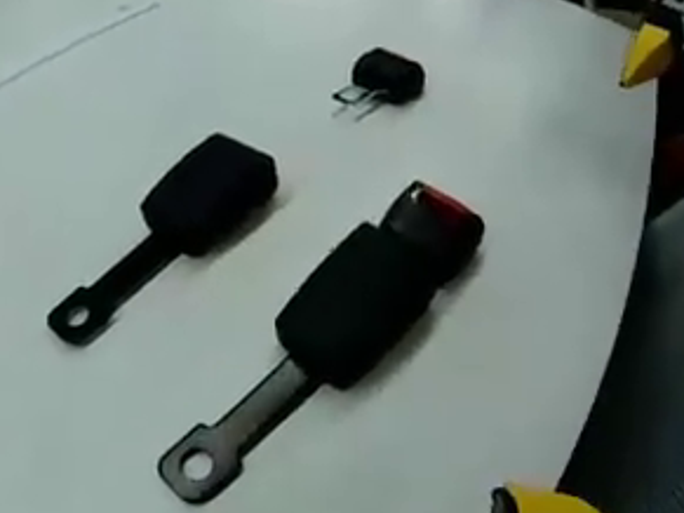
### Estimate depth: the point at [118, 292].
Approximately 242 mm.

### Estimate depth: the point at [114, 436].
Approximately 197 mm.

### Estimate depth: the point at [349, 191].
Approximately 310 mm.

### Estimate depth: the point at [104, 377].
Approximately 214 mm.

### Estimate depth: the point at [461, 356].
Approximately 243 mm.

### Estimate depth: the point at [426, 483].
Approximately 201 mm.

